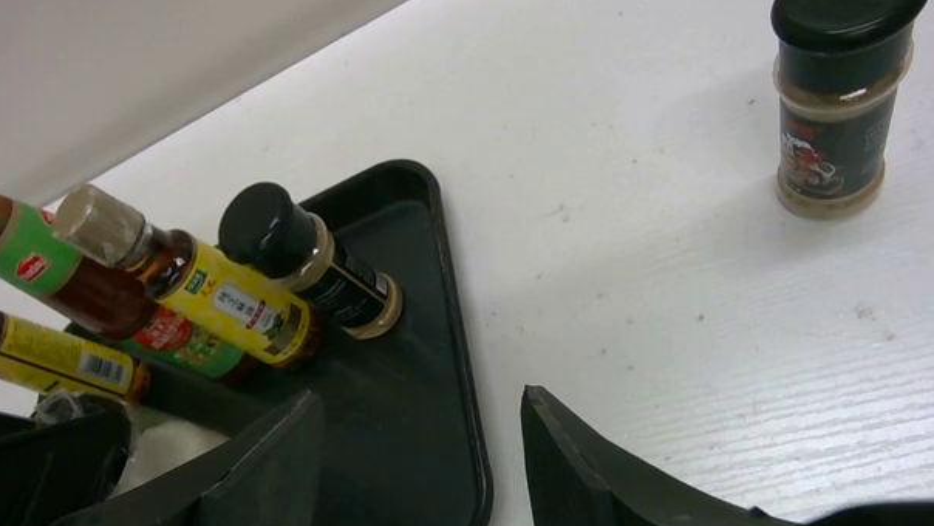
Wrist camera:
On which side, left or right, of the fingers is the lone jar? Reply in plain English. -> The side of the gripper that the lone jar is on is the right.
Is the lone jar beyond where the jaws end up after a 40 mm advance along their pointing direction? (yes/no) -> yes
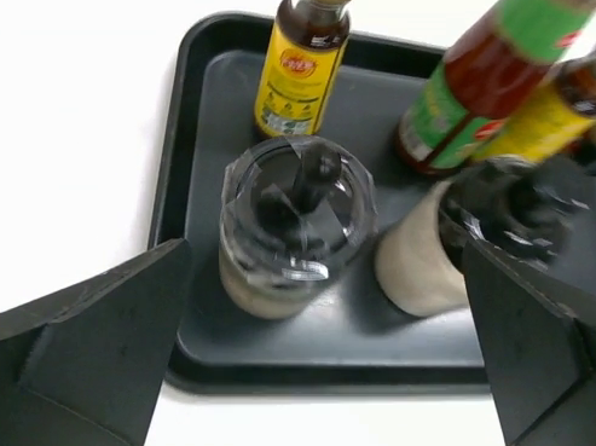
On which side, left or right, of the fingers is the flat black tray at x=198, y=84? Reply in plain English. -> The side of the gripper that the flat black tray at x=198, y=84 is on is the left.
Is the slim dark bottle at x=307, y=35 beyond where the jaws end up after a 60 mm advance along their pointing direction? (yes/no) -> yes
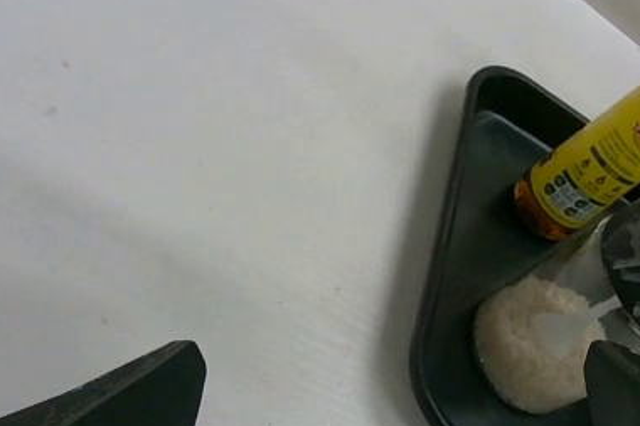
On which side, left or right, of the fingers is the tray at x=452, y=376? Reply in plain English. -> The side of the gripper that the tray at x=452, y=376 is on is the right.
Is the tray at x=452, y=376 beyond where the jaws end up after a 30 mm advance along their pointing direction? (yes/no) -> yes
